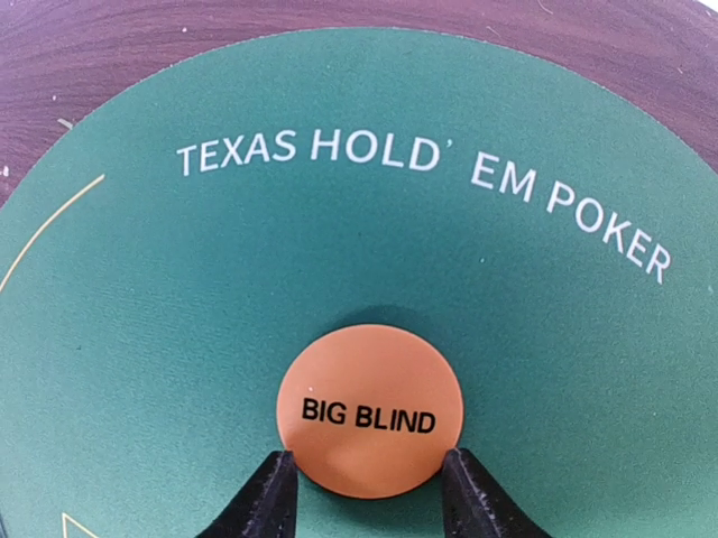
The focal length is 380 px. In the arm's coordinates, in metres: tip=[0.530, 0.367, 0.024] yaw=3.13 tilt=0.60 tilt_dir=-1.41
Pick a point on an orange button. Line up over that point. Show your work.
Orange button: pixel (370, 406)
Where the gripper would land: (370, 470)
Error right in the picture ≈ 0.001 m
Error up in the picture ≈ 0.019 m
Picture right, in the arm's axes = (cos(yaw), sin(yaw)) = (cos(3.13), sin(3.13)) = (-1.000, 0.012)
Picture up, in the arm's axes = (-sin(yaw), cos(yaw)) = (-0.012, -1.000)
Move = error right × picture right + error up × picture up = 0.001 × (-1.000, 0.012) + 0.019 × (-0.012, -1.000) = (-0.001, -0.019) m
Goal = tip + move = (0.530, 0.367) + (-0.001, -0.019) = (0.529, 0.348) m
Distance to move = √((-0.001)² + (-0.019)²) = 0.019 m
Lined up before the move (within 0.02 m)? 0.019 < 0.02, so yes
